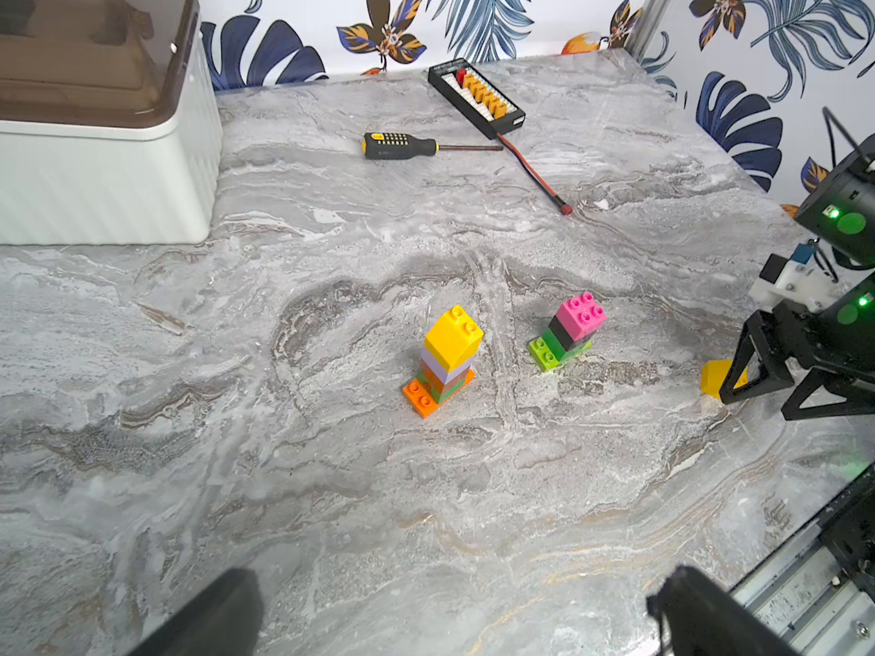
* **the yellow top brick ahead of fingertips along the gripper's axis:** 23.4cm
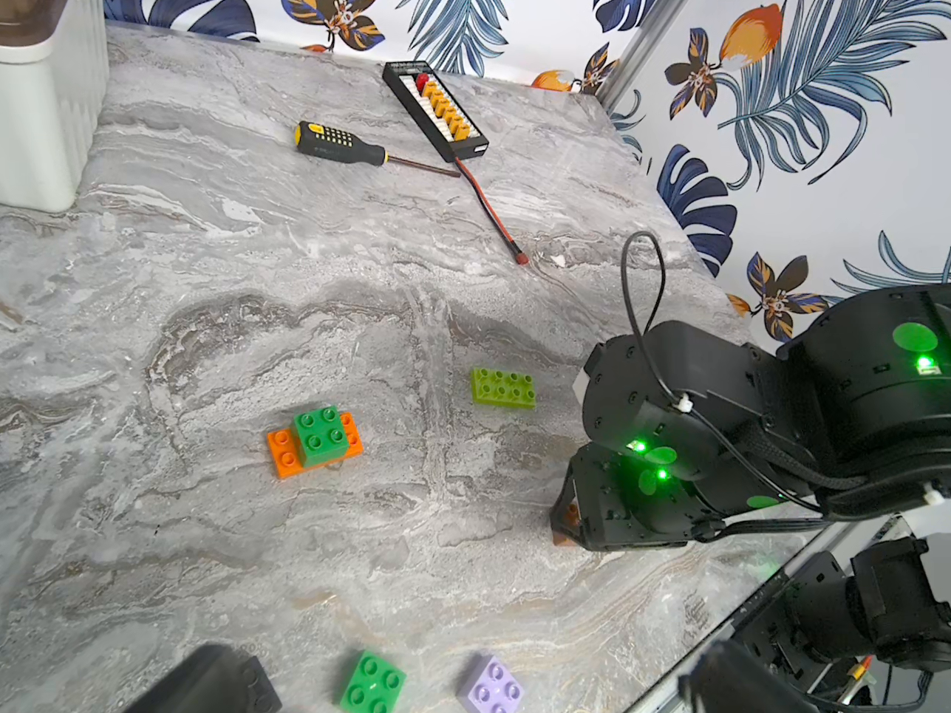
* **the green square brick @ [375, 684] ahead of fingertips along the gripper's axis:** 13.5cm
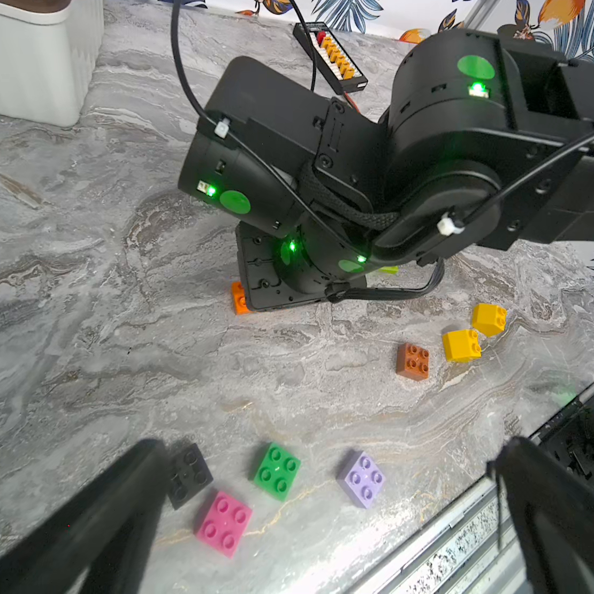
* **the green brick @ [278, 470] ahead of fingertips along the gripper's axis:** 13.6cm
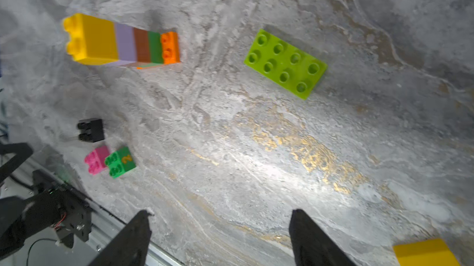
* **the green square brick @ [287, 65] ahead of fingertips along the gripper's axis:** 10.3cm
